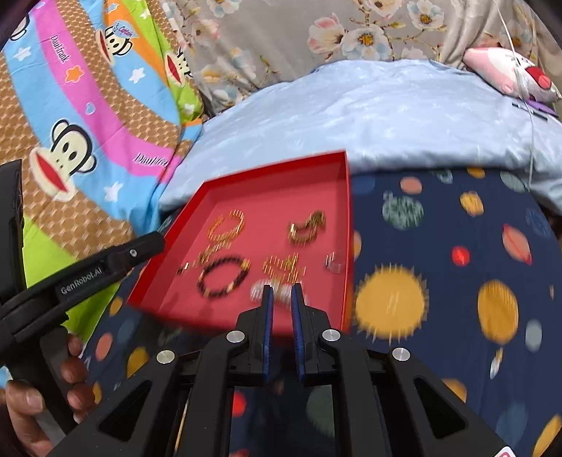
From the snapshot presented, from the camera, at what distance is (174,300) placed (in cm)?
25.7

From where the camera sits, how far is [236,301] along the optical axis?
22.7 cm

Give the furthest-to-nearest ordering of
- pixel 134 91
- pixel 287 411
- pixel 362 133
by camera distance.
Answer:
pixel 134 91 → pixel 362 133 → pixel 287 411

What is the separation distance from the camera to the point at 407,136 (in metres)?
0.295

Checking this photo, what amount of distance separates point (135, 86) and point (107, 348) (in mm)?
779

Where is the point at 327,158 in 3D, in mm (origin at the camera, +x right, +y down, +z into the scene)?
(64, -96, 298)

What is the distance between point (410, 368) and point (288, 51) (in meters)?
1.118

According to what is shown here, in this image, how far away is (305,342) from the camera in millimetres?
74

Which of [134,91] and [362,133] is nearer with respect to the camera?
[362,133]

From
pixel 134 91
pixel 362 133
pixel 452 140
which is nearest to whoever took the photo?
pixel 452 140

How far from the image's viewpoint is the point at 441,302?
5.84 inches

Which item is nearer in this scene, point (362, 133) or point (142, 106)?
point (362, 133)

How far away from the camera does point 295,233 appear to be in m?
0.264

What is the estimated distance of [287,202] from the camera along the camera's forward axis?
0.323 metres

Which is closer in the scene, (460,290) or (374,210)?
(460,290)

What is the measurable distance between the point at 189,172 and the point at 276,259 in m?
0.345

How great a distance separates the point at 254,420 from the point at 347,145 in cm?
36.3

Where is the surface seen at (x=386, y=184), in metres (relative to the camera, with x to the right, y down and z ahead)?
(0.143, -0.061, 0.280)

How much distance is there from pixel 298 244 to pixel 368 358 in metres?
0.194

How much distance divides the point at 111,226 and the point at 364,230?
1.621ft

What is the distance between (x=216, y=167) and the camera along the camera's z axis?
432 mm

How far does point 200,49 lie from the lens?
2.578 ft

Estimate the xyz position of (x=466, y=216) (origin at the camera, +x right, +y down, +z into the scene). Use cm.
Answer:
(21.3, -1.6, 19.6)
